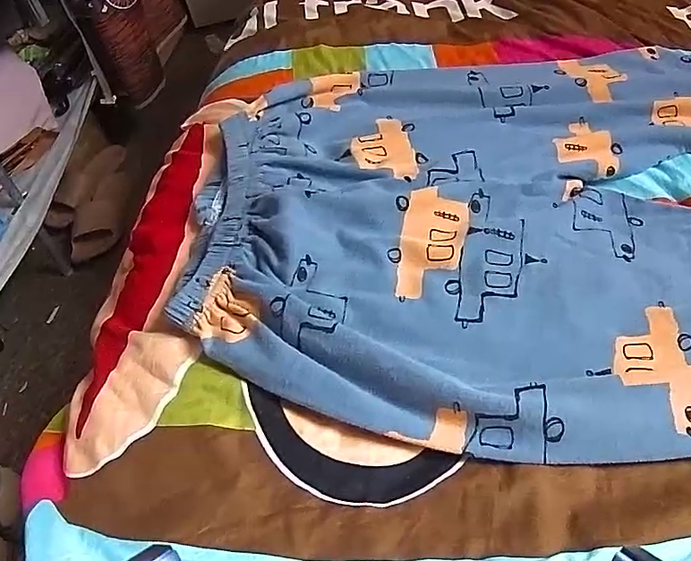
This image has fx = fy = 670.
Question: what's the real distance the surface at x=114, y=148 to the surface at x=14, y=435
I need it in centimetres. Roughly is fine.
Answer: roughly 66 centimetres

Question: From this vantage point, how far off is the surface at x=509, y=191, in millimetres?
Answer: Maybe 403 millimetres.

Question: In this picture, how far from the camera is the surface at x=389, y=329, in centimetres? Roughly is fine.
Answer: The camera is 35 centimetres from the surface at x=389, y=329.

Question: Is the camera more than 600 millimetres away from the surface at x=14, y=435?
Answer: Yes

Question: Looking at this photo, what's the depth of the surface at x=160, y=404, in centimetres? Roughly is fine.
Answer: 33 centimetres.

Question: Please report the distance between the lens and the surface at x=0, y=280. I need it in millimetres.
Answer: Roughly 913 millimetres from the viewpoint.

